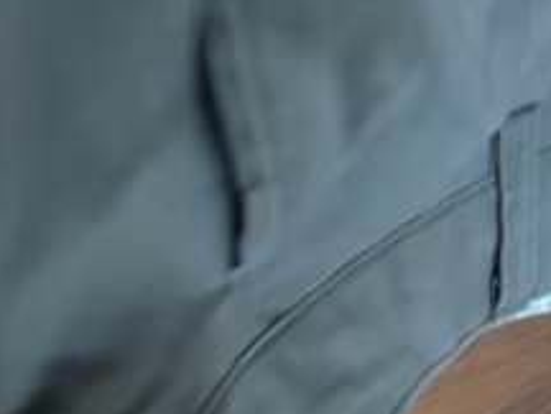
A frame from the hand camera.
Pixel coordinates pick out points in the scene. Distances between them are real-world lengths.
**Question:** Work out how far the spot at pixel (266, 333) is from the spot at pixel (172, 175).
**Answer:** 4.4 cm

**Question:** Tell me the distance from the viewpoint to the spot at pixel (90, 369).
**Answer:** 13.4 cm

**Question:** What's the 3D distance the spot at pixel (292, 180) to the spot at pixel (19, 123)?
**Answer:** 5.4 cm

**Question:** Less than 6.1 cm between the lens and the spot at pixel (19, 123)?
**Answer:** No

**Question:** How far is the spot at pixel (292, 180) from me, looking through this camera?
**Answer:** 14.9 cm

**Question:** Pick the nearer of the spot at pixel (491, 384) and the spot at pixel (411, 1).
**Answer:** The spot at pixel (411, 1)

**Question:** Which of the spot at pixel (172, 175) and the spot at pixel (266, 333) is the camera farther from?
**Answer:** The spot at pixel (266, 333)

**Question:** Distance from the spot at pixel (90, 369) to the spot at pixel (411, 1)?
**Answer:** 8.6 cm

